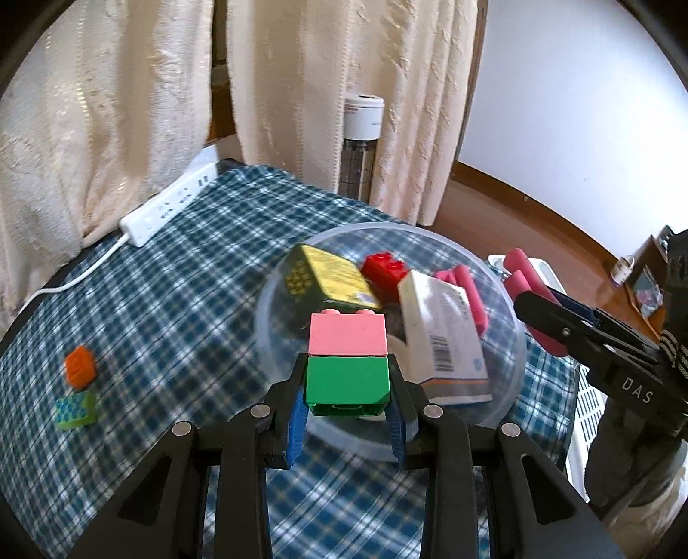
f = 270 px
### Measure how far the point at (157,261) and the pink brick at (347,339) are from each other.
11.4 in.

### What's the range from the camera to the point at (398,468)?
5.9 in.

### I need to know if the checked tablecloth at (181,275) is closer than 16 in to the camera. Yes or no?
Yes.

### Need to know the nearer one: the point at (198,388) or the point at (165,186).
The point at (198,388).

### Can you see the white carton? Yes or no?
Yes.

